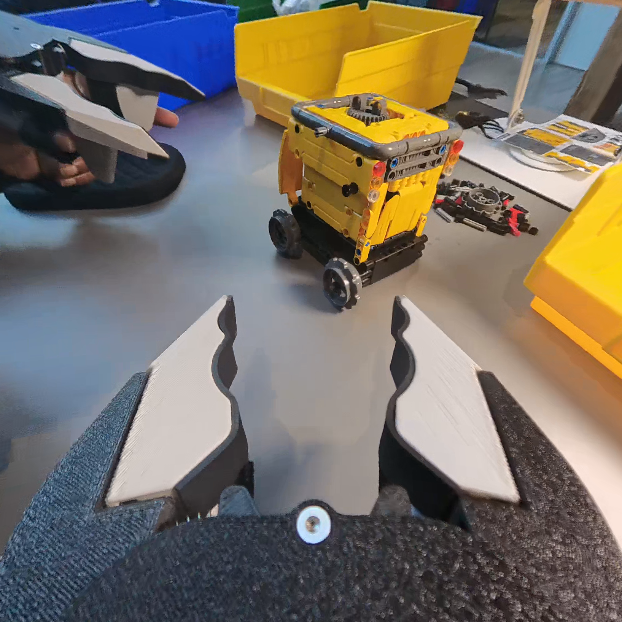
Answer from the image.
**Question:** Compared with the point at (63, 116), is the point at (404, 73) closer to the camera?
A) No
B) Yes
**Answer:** A

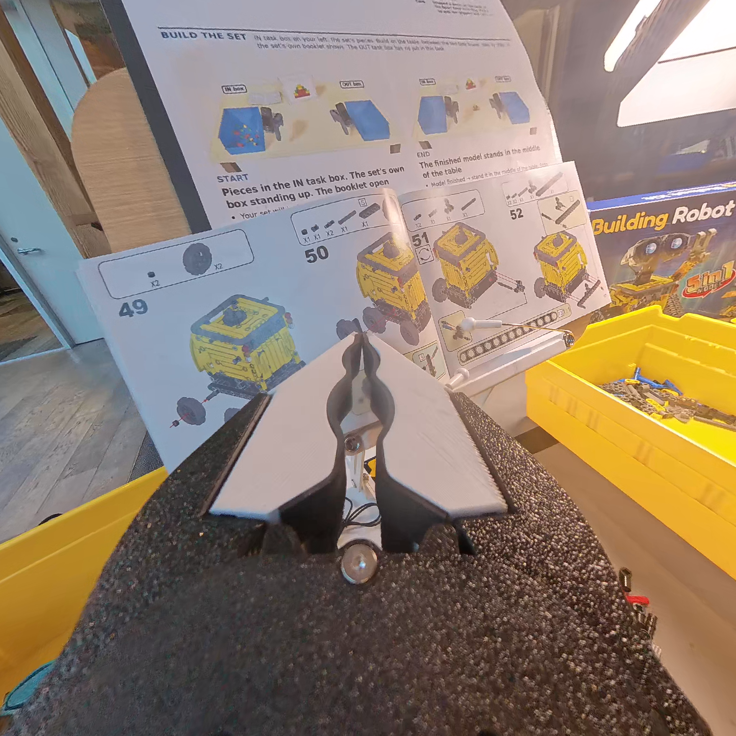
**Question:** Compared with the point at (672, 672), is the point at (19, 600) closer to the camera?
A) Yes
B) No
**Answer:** B

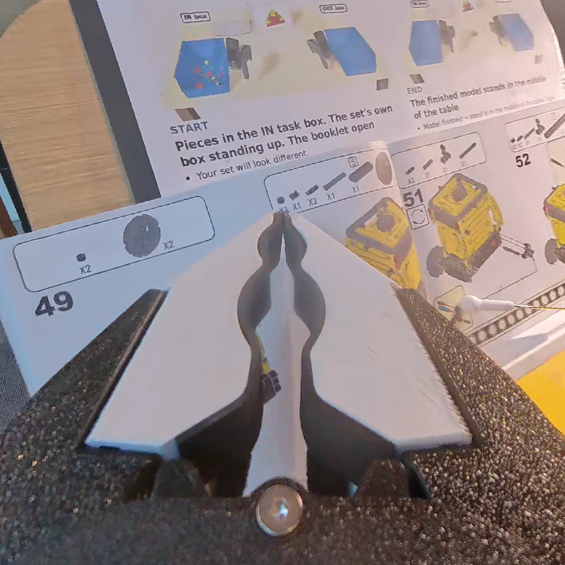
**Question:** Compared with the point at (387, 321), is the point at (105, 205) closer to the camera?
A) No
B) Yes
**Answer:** A

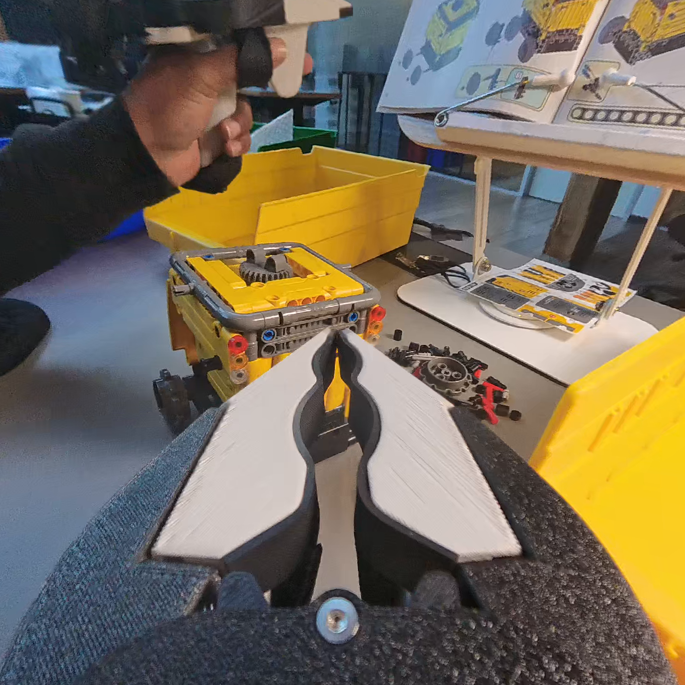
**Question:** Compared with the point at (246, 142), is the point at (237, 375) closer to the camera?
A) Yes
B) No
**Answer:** A

